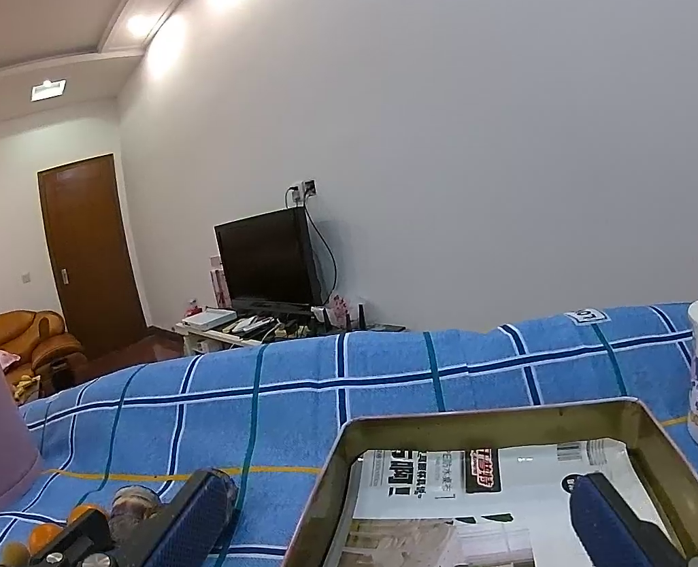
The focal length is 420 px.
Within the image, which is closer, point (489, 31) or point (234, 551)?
point (234, 551)

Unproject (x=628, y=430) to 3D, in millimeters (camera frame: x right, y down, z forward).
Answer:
(187, 93, 222)

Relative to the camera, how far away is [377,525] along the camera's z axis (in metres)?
0.219

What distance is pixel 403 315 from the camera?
1.673 metres

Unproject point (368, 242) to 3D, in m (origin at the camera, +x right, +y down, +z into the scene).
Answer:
(0.078, -0.170, 1.719)

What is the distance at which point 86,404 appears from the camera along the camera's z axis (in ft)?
1.266

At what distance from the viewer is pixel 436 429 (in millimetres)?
257

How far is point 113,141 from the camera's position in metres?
3.907

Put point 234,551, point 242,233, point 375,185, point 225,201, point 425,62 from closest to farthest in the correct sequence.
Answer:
point 234,551, point 425,62, point 375,185, point 242,233, point 225,201

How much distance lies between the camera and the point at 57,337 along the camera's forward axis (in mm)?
2976

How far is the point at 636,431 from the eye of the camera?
21.6 centimetres

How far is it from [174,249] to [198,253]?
49.8cm

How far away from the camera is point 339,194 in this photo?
177.9 cm

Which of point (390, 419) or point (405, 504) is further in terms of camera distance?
point (390, 419)

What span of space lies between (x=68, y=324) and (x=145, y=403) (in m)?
4.237

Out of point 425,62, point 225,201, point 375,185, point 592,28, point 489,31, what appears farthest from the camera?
point 225,201

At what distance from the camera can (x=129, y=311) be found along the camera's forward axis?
411.3 cm

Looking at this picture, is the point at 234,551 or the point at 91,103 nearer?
the point at 234,551

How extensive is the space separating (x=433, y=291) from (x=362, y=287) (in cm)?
36.2

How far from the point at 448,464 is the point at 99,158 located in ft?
15.680

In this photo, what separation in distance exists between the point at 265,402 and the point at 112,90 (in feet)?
15.583

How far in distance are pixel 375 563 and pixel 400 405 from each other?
0.468 ft

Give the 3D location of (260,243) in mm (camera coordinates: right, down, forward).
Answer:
(-436, -202, 2024)
